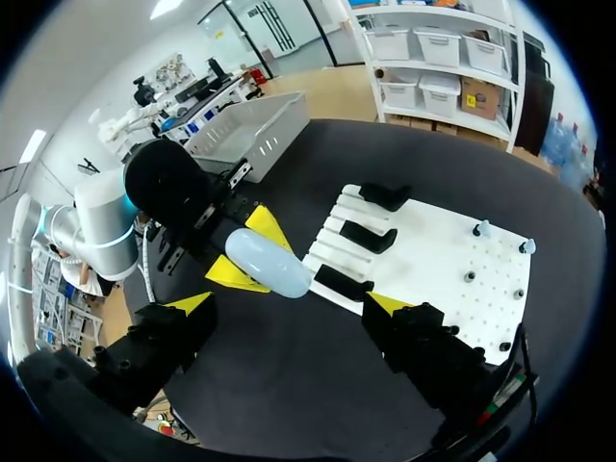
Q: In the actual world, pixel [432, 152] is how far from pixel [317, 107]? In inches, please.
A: 85.5 inches.
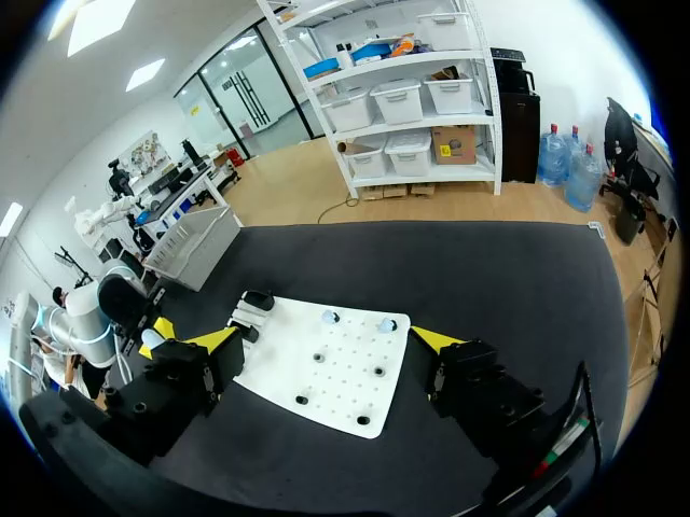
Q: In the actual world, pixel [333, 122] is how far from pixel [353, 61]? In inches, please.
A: 17.8 inches.
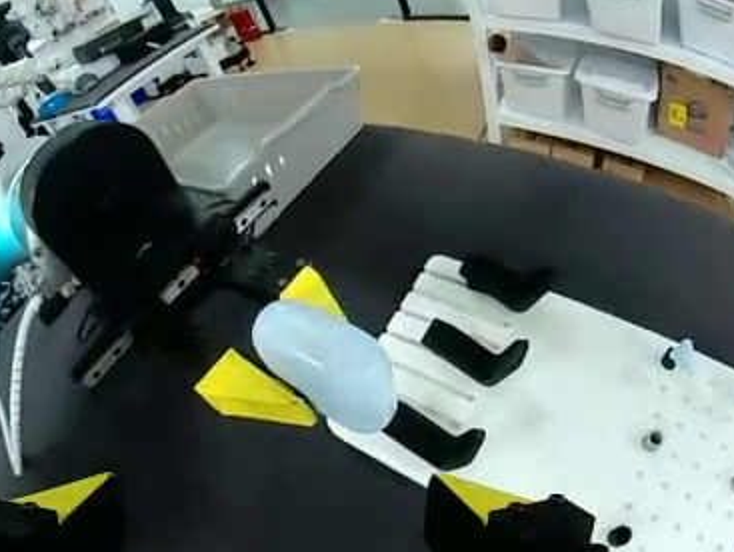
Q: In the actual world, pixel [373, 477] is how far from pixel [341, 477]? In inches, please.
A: 0.8 inches.
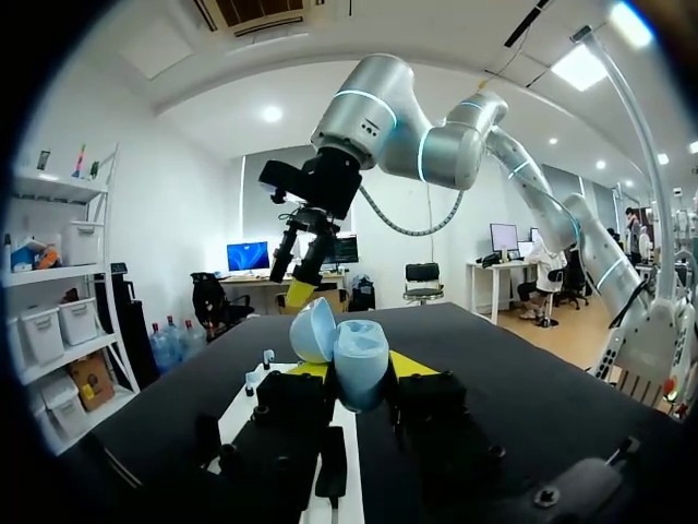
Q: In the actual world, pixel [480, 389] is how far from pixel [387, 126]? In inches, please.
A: 14.3 inches.
